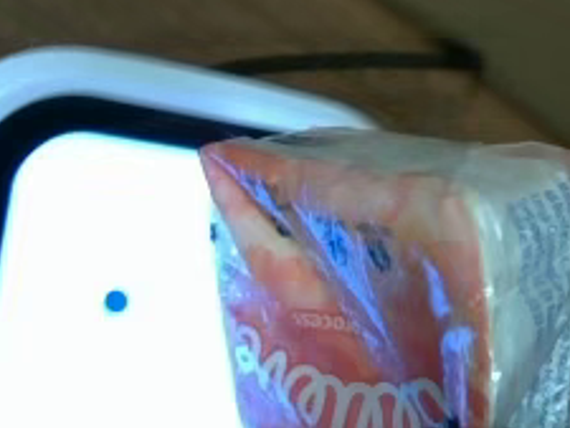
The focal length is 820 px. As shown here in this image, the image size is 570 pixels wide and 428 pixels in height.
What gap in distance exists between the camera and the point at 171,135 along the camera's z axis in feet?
0.49

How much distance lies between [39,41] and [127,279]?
4.25 inches

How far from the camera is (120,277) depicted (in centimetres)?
15.2

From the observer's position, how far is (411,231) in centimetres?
9.3

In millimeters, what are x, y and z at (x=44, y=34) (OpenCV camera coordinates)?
(-62, -49, 237)

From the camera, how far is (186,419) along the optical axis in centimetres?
15.9

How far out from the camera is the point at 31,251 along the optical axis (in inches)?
5.65

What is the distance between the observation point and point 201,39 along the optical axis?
0.841ft

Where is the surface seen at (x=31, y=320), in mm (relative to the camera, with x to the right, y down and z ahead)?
(-39, 17, 145)

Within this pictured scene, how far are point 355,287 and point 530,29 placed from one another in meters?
0.20

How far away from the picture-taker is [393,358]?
0.330ft

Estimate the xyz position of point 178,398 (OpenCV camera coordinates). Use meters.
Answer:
(-0.018, 0.033, 0.158)

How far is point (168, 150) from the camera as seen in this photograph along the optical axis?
151 mm

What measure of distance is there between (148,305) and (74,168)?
2.8cm

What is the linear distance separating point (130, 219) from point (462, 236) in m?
0.08

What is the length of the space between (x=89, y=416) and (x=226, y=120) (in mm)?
56

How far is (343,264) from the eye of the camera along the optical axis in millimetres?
103

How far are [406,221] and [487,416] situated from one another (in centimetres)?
2.3
